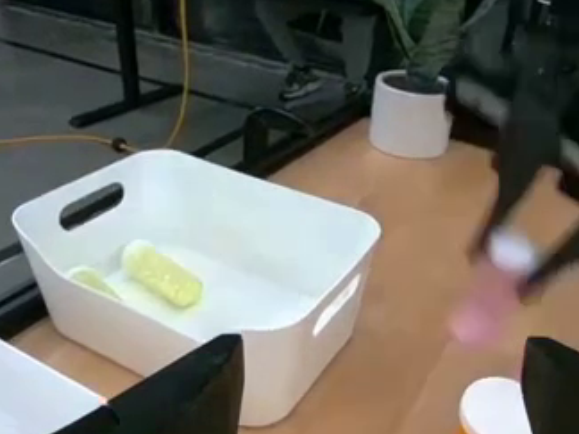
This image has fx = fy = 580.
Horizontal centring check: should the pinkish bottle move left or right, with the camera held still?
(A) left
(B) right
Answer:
A
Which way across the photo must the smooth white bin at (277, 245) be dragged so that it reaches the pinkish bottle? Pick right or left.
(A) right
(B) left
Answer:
A
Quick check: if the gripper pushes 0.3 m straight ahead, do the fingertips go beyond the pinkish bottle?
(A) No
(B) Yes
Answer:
B
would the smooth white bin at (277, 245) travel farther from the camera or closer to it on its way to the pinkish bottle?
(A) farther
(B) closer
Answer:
B
